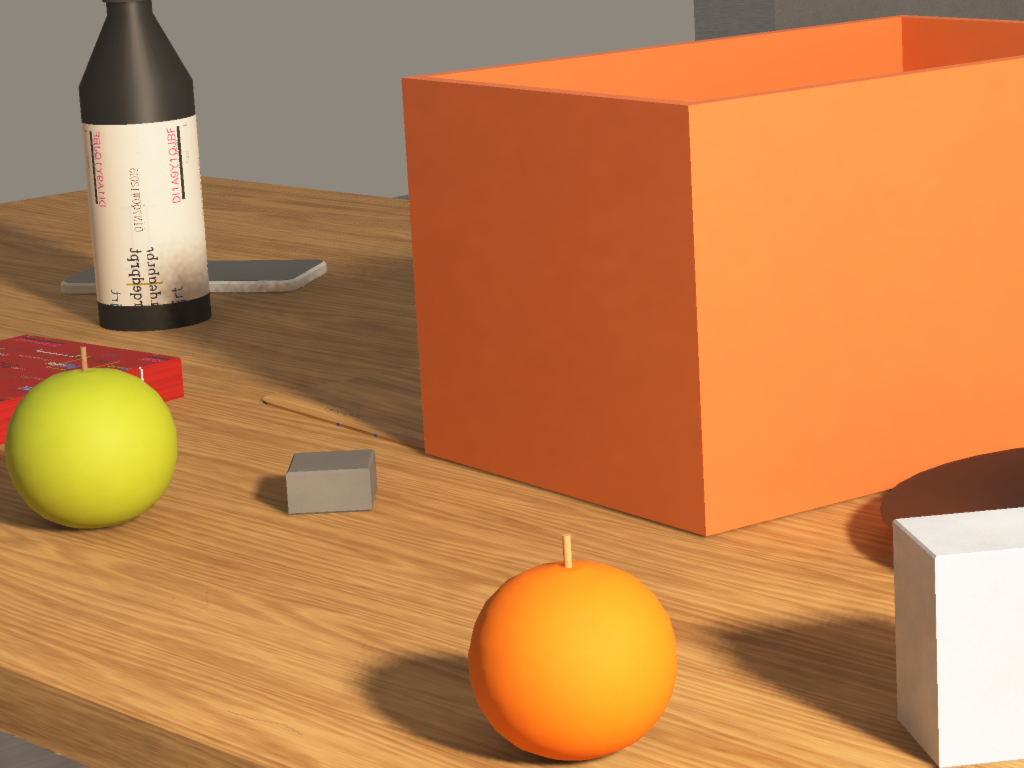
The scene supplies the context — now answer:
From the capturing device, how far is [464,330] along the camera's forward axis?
1186 mm

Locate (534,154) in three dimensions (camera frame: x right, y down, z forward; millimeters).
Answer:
(9, -95, 1121)

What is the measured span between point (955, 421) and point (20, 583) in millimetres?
391

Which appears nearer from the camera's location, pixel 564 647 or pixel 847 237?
pixel 564 647

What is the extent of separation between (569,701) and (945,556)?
0.390 feet

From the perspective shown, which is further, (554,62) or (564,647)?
(554,62)

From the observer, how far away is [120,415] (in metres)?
1.11

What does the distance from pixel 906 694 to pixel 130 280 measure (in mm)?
807

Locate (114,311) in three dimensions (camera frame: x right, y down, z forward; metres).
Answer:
(-0.229, -0.042, 1.565)

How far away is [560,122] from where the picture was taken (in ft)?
3.62

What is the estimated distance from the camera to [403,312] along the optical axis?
1575 millimetres

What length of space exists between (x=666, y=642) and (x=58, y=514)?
37.6 cm

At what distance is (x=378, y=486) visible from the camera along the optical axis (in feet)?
3.88

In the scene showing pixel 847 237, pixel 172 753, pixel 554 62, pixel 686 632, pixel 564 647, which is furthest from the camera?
pixel 554 62

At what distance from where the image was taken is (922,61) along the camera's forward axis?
1.34 m

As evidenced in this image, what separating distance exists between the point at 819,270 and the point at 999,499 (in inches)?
4.54

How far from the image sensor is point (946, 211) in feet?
3.67

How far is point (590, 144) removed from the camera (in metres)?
1.09

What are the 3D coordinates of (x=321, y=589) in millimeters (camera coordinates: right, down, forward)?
(-72, 78, 1032)

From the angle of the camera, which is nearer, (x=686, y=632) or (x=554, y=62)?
(x=686, y=632)

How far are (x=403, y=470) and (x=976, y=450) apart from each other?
0.25 metres

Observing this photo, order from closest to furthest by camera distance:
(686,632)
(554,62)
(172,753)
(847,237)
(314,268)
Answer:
1. (172,753)
2. (686,632)
3. (847,237)
4. (554,62)
5. (314,268)

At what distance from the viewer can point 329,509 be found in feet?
3.74
